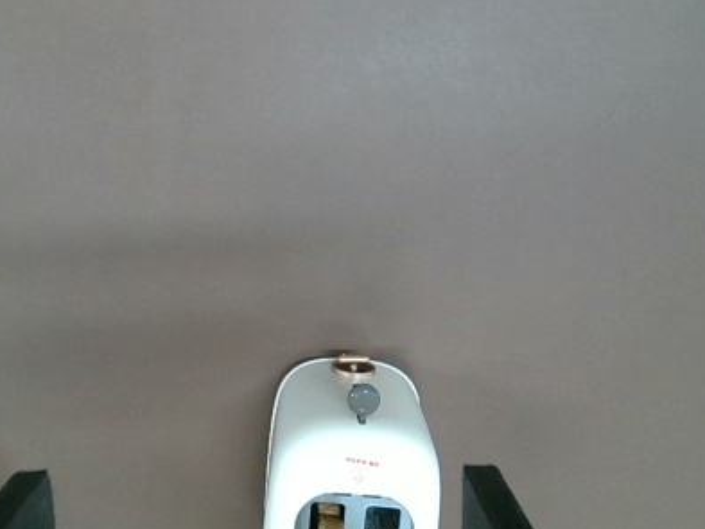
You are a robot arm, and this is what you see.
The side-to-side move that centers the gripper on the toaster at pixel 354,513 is 5.2 cm to the right.
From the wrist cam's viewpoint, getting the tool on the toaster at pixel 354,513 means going down.
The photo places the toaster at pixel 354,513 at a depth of 52.1 cm.
